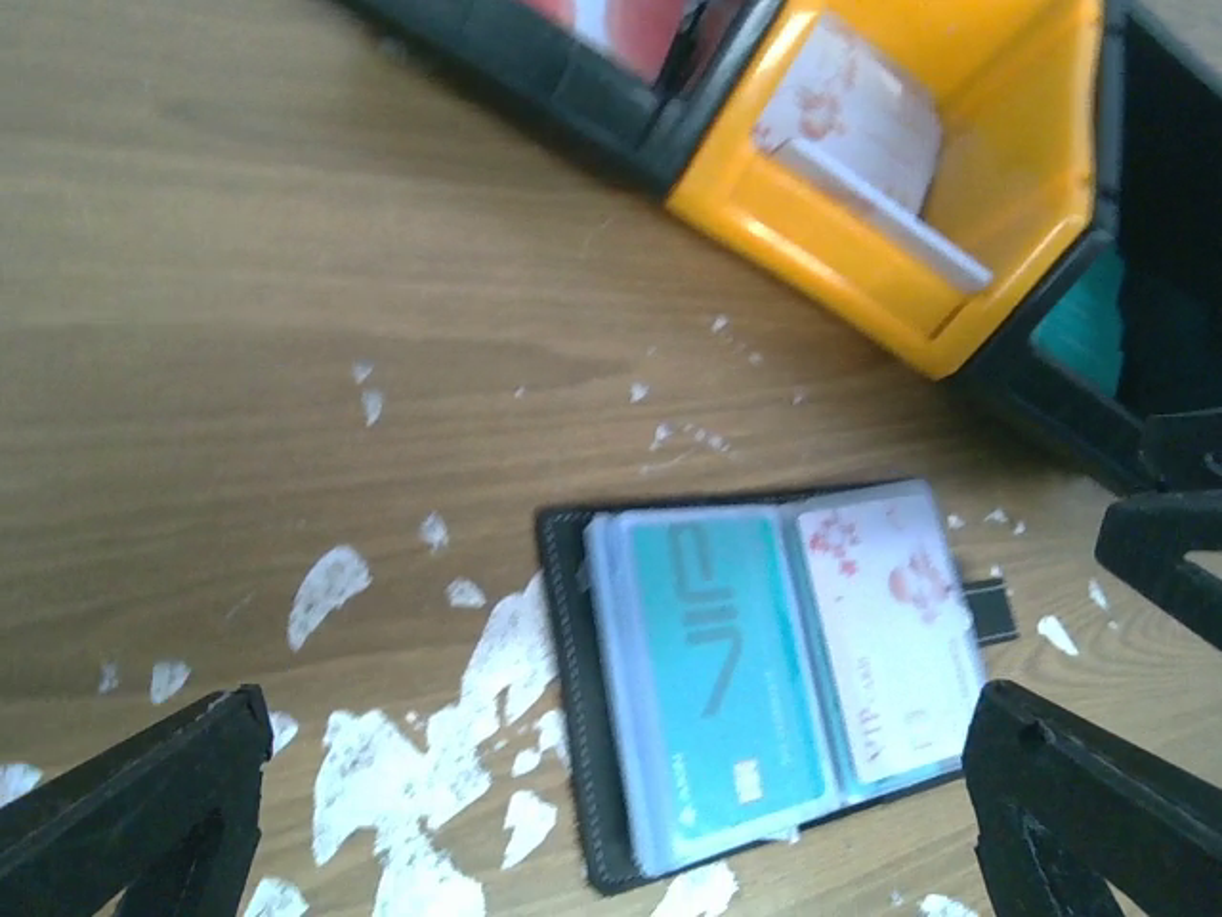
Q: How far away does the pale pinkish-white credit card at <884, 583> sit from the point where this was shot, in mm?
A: 247 millimeters.
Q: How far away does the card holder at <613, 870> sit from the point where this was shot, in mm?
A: 197 millimeters.
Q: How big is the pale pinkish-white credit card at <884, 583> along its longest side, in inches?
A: 3.3 inches.
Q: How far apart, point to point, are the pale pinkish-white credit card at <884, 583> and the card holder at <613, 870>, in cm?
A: 12.3 centimeters.
